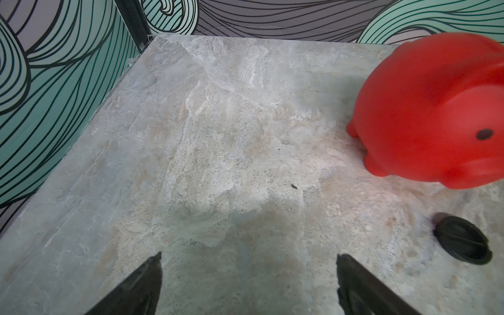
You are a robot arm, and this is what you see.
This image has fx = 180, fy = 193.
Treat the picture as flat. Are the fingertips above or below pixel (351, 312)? above
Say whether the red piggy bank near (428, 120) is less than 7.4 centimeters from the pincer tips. no
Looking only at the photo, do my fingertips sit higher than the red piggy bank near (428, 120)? no
